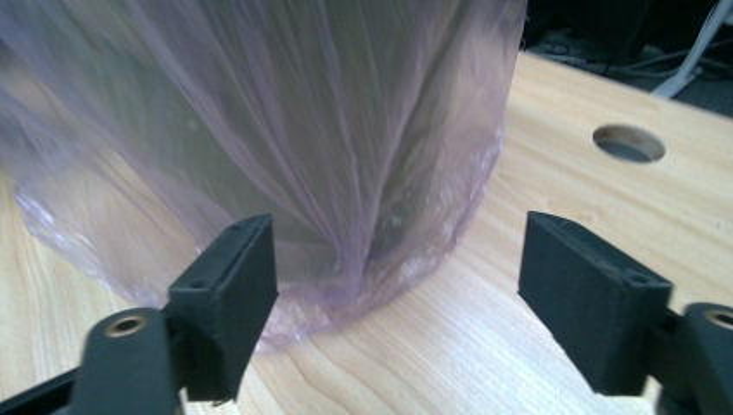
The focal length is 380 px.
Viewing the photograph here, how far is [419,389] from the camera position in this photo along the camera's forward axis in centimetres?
17.3

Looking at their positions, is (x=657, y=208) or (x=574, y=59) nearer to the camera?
(x=657, y=208)

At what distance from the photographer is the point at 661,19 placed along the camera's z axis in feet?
4.777

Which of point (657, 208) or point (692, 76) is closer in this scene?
point (657, 208)

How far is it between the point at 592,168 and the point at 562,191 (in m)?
0.036

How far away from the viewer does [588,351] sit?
0.243 feet

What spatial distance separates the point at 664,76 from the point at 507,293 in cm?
183.8

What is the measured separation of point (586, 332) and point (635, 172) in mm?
249

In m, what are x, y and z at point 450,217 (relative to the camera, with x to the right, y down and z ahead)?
(0.054, 0.006, 0.240)

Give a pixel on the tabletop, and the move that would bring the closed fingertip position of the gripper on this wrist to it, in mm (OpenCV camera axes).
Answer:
[628,142], offset (207, -60, 195)

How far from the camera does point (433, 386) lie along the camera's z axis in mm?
174

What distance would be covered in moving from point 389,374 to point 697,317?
0.458 ft

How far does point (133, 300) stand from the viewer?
211 mm

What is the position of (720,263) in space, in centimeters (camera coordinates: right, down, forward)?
(20.1, 3.2, 21.2)

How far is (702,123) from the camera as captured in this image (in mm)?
303

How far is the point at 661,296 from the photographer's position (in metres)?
0.064

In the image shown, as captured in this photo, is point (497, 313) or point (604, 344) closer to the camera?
point (604, 344)

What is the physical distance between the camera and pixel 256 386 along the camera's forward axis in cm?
17.7
